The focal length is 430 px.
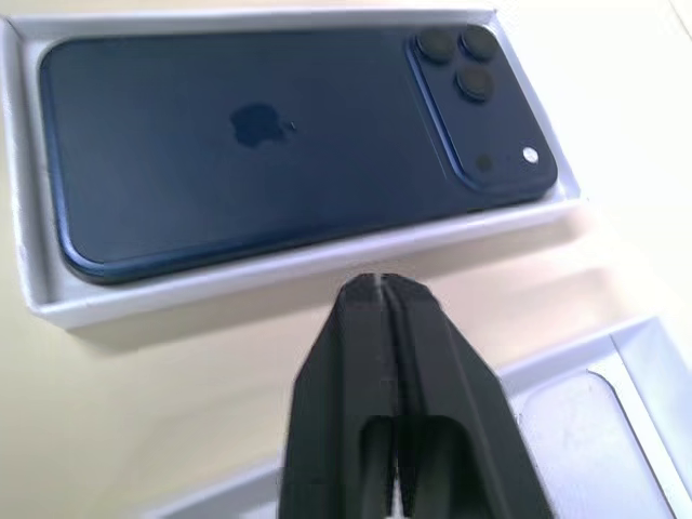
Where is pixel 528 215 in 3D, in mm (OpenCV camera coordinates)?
(70, -16, 158)

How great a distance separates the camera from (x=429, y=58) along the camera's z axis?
166 millimetres

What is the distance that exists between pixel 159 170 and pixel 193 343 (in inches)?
2.07

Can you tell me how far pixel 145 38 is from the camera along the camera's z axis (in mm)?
142

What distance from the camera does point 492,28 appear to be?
0.19m

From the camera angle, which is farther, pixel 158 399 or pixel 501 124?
pixel 501 124

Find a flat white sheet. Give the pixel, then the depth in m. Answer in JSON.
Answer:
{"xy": [606, 415], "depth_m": 0.142}

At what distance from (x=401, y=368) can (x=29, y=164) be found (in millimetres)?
123

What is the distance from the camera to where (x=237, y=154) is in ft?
0.44

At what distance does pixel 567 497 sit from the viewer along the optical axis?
130mm

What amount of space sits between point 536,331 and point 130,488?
13.6 centimetres

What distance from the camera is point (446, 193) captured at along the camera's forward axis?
151 millimetres

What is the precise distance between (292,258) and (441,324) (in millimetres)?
68

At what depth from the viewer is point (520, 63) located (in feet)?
0.61

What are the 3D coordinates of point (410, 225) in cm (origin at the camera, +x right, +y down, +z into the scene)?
(2.4, -1.1, 14.5)

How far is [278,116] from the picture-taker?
5.64 inches
